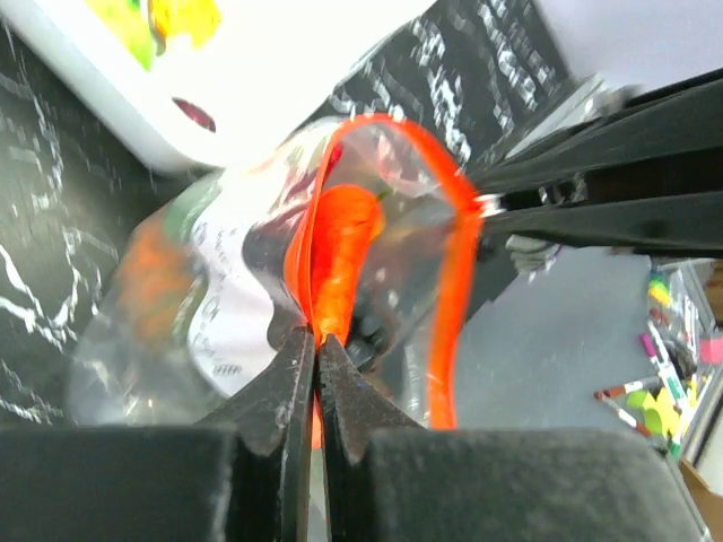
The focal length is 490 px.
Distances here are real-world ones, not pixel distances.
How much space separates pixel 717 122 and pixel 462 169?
16.62 inches

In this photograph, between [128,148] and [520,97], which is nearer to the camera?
[128,148]

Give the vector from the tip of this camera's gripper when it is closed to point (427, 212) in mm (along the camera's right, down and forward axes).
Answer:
(43, -46, 74)

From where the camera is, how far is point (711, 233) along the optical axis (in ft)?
0.587

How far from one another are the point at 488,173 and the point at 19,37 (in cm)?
35.0

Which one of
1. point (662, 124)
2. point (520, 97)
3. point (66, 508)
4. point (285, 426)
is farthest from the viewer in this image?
point (520, 97)

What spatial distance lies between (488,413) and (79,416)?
1.421ft

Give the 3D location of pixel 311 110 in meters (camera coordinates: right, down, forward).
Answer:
(-0.032, -0.100, 0.302)

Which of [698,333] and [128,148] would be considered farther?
[698,333]

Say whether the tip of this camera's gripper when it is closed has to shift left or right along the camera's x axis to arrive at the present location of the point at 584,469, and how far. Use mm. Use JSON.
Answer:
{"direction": "right", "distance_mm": 29}

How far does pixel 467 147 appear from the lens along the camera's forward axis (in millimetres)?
596

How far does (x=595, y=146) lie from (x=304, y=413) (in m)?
0.168

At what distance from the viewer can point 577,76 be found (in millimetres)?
744

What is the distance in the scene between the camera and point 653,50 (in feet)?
2.288

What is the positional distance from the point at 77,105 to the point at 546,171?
1.108 feet

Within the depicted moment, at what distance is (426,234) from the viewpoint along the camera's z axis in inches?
9.00

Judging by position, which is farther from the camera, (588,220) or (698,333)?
(698,333)

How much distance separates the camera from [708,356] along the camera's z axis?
2.871ft

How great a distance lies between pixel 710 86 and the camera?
0.172 metres

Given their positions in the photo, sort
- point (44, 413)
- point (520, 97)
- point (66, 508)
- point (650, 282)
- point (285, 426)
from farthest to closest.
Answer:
1. point (650, 282)
2. point (520, 97)
3. point (44, 413)
4. point (285, 426)
5. point (66, 508)

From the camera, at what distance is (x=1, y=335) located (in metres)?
0.315

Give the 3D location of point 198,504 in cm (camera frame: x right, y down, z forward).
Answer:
(-1.1, 1.6, 3.2)

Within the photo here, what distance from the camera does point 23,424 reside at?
0.318 metres

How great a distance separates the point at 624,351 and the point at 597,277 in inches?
4.95

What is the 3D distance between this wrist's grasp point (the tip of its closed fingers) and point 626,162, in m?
0.136

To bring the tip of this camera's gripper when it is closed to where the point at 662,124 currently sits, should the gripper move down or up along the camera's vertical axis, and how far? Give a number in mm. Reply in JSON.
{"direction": "up", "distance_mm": 73}

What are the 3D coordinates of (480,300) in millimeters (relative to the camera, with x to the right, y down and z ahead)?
(139, 35, 587)
